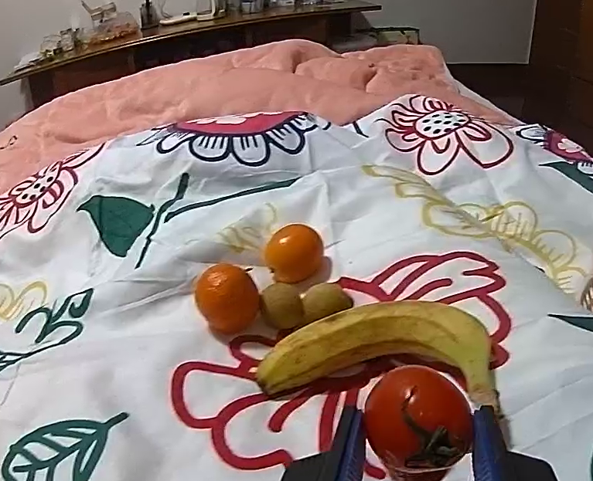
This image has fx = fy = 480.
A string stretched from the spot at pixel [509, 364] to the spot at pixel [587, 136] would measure 95.1 inches.
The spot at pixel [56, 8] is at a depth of 89.9 inches.
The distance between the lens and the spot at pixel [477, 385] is 7.4 inches.
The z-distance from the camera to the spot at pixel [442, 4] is 112.1 inches.
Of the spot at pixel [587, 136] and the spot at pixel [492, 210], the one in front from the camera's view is the spot at pixel [492, 210].
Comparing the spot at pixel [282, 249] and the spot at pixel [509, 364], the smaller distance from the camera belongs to the spot at pixel [509, 364].
